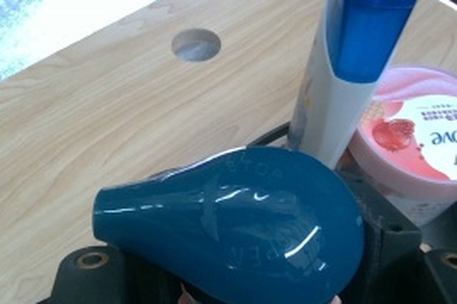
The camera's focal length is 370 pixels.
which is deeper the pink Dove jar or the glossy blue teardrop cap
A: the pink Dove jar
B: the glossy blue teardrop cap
A
